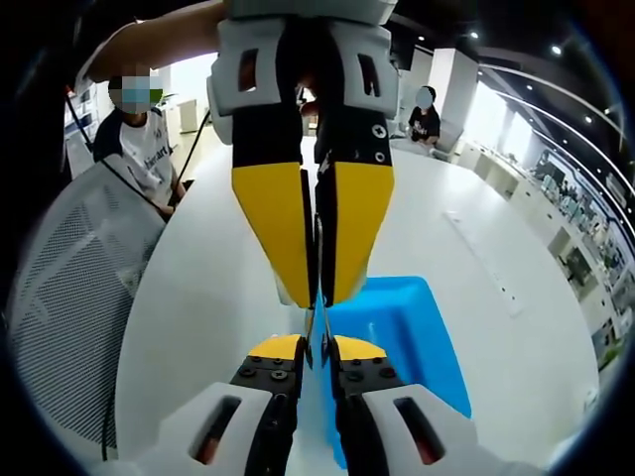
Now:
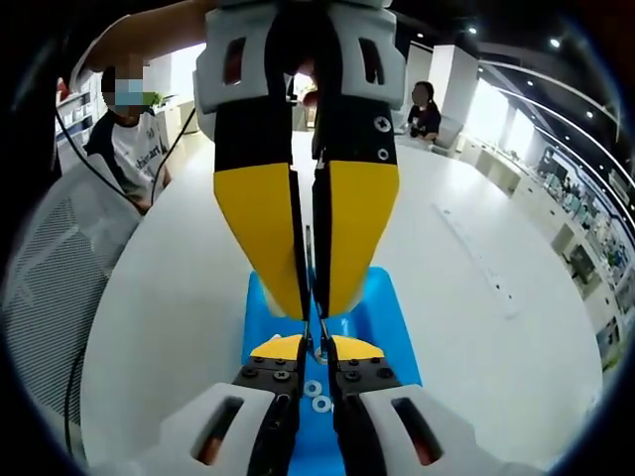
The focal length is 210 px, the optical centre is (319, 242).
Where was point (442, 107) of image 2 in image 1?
[441, 111]
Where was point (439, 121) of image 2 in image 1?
[439, 125]
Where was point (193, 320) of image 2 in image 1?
[245, 330]
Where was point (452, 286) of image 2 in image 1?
[466, 288]
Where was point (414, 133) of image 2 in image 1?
[415, 137]
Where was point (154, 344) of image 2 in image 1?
[202, 357]
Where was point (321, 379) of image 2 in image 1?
hidden
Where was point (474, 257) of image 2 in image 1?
[482, 262]
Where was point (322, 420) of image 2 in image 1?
hidden
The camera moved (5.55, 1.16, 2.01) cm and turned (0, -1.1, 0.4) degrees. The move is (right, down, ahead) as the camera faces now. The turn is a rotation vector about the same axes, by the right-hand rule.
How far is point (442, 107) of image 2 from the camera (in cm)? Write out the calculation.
In image 1: (441, 111)
Lens distortion: too large to triangulate
Estimated depth: about 274.5 cm
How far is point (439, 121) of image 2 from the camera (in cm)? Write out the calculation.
In image 1: (439, 125)
Lens distortion: too large to triangulate
Estimated depth: about 156.1 cm
